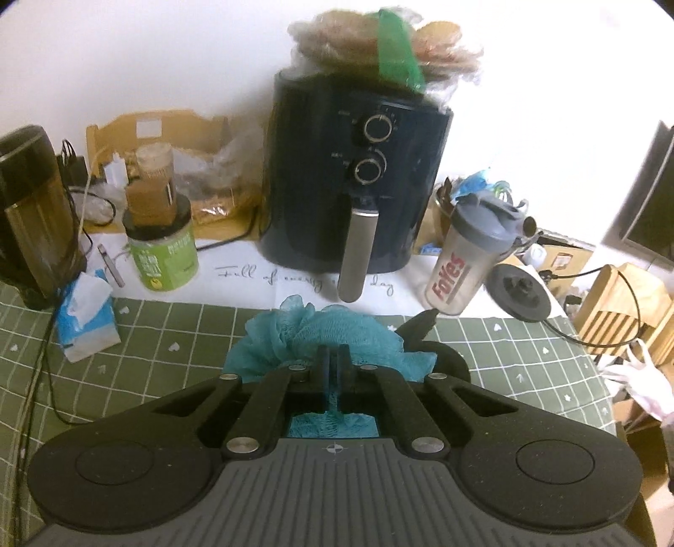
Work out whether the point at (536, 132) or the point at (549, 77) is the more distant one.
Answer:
the point at (536, 132)
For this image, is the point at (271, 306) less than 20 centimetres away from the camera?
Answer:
no
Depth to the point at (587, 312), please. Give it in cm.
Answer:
48 centimetres
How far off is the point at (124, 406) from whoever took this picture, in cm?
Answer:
28 centimetres
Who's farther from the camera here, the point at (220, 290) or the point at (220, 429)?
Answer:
the point at (220, 290)
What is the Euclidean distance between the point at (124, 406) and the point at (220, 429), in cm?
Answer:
31 centimetres
